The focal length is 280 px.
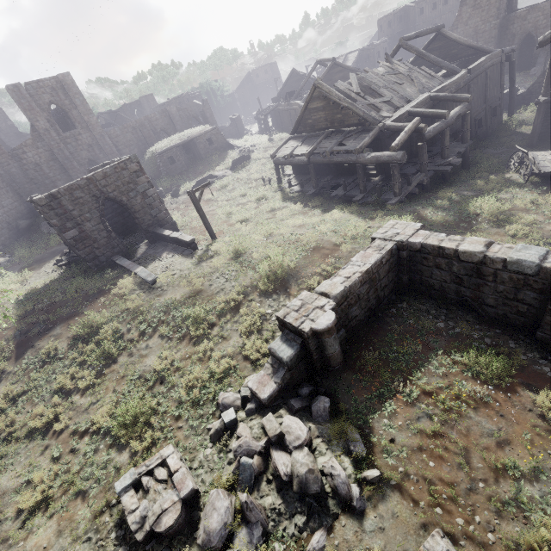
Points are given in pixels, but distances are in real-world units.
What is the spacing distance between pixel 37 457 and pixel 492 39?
55.4 meters

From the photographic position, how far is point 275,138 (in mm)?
35531

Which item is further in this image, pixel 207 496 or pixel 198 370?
pixel 198 370

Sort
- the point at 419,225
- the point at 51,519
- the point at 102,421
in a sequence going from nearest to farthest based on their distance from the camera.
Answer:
the point at 51,519 < the point at 102,421 < the point at 419,225

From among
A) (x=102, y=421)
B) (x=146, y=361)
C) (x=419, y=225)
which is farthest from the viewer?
(x=146, y=361)

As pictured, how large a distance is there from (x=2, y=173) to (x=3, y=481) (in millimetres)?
31800

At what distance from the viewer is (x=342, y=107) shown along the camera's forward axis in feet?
57.9

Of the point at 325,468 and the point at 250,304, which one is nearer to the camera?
the point at 325,468

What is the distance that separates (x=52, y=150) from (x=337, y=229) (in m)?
33.2

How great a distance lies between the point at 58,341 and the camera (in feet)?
38.5

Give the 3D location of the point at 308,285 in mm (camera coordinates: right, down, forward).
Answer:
(1420, 424, 11805)

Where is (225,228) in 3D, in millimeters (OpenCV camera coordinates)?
(-3516, -3276, 19234)

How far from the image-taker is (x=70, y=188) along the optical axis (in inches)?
602

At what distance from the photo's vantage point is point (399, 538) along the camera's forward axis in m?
5.11

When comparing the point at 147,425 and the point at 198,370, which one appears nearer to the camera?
the point at 147,425

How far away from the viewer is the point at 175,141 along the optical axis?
31.3 m

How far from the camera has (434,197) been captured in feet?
50.0

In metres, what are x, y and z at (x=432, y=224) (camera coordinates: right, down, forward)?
(7.53, -2.45, 13.20)

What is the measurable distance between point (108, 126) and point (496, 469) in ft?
275

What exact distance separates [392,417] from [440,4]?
65.7 m

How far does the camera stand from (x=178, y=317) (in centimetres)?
1163

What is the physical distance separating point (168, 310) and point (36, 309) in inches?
294

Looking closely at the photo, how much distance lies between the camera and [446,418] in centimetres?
657
